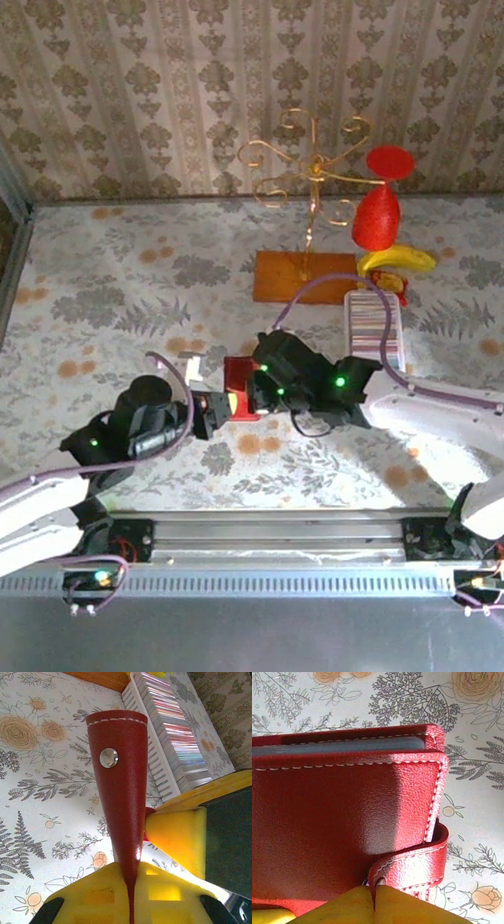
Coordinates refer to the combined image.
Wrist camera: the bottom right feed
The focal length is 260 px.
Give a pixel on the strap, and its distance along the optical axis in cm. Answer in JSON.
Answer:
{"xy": [419, 862], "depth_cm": 9.4}

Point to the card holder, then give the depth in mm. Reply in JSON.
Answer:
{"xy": [323, 822], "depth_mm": 80}

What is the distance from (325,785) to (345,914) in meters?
0.037

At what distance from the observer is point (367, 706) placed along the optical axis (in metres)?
0.236

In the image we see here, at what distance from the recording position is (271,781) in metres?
0.072

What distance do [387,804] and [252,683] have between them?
314mm

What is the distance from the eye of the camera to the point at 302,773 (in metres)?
0.072

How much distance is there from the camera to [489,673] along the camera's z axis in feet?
0.629

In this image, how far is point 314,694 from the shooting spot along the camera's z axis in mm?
266

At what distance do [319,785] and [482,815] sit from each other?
0.474 feet

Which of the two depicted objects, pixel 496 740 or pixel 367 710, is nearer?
pixel 496 740

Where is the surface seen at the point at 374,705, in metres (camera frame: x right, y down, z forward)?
(-0.003, -0.083, 0.233)

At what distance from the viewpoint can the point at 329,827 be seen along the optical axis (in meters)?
0.081

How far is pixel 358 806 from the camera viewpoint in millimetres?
80

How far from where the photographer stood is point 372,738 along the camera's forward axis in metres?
0.090

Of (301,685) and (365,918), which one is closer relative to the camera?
(365,918)

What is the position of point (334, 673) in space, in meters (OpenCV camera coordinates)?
(-0.043, -0.123, 0.256)

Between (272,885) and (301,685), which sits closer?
(272,885)
